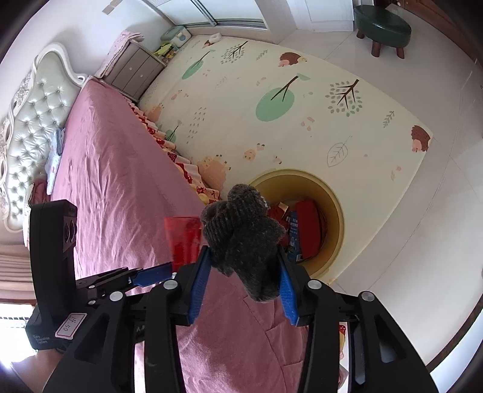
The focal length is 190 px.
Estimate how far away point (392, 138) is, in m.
0.532
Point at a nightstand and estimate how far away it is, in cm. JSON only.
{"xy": [132, 72], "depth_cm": 106.8}
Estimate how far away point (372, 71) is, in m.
0.572
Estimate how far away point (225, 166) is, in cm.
83.0
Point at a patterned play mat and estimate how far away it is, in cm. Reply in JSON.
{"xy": [302, 105], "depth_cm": 71.2}
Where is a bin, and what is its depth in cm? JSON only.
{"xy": [335, 208], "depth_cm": 39.9}
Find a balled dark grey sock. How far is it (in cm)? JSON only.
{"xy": [241, 229], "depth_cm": 11.4}
